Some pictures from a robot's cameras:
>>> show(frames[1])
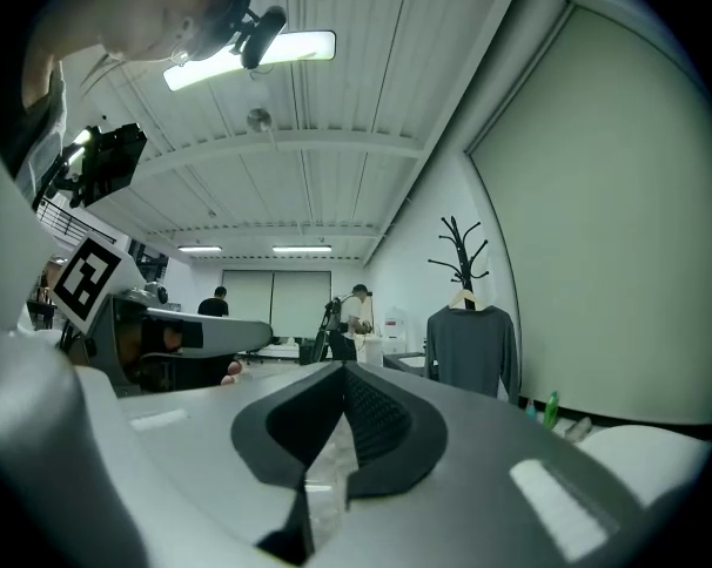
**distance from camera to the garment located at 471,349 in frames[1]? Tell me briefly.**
Maybe 0.81 m.

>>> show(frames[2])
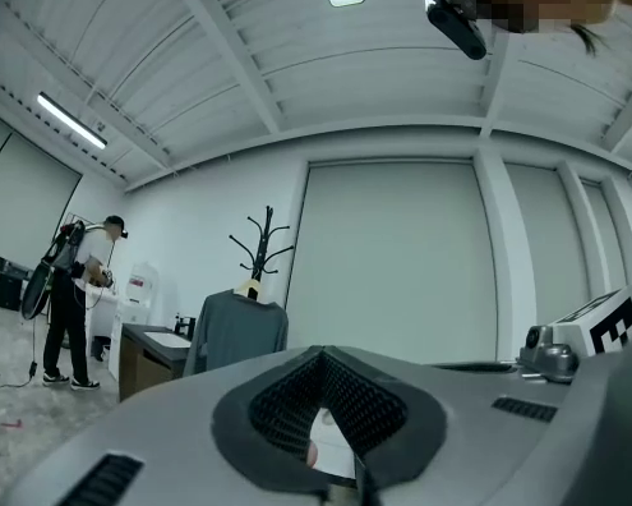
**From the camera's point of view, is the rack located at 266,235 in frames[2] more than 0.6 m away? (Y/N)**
Y

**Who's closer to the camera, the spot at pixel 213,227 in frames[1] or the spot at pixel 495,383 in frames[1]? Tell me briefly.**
It looks like the spot at pixel 495,383 in frames[1] is nearer.

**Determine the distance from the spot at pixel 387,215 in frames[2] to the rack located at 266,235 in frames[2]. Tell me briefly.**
Close to 1.01 m.

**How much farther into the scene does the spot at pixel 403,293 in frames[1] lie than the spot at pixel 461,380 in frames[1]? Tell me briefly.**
Around 2.01 m, I think.

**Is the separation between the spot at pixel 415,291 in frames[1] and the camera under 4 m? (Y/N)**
Y

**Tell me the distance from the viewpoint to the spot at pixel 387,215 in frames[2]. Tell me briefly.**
Close to 1.57 m.

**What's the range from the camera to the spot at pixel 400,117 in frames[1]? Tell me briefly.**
Around 1.33 m.

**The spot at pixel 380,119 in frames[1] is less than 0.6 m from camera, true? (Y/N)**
N

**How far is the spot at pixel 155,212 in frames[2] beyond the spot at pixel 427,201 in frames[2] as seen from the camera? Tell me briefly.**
About 1.00 m.

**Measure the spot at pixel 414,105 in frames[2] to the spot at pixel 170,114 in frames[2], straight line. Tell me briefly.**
Around 2.73 m, point to point.

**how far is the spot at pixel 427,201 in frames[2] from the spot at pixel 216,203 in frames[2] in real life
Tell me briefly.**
Close to 2.15 m.

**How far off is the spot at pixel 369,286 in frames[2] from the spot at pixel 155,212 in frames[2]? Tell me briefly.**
That's roughly 3.24 m.

